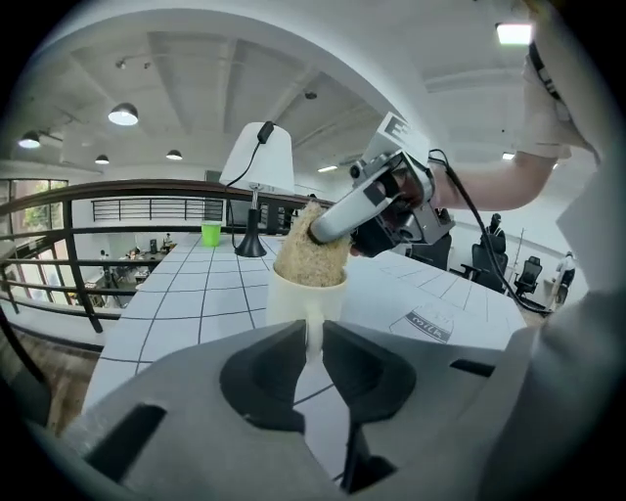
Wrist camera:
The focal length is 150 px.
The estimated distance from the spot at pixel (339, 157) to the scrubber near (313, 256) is 21.2 ft.
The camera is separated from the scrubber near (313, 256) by 0.4 ft.
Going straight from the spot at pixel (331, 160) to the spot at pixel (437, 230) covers 21.6 ft.
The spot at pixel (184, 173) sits 13.6 ft from the camera.
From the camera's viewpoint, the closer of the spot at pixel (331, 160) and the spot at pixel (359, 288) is the spot at pixel (359, 288).
